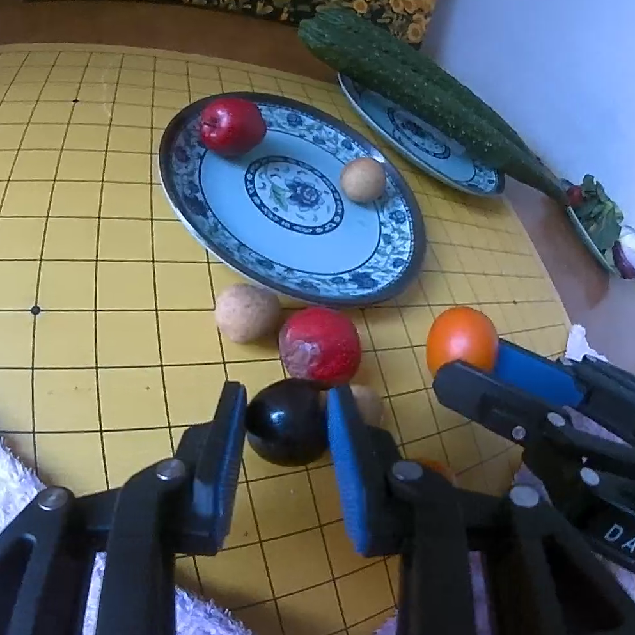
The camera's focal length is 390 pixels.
(1) If you cut the photo vertically between the red apple and the tan ball, would the tan ball be on the right-hand piece?
Solution: Yes
(2) If paint floods the photo upward from the bottom, does the black plum stay clear of it longer than the tan round fruit @ x=245, y=313?
Solution: No
(3) After a horizontal flip of the picture, which one should I tell a viewer is the rightmost, the red apple or the tan ball?
Solution: The red apple
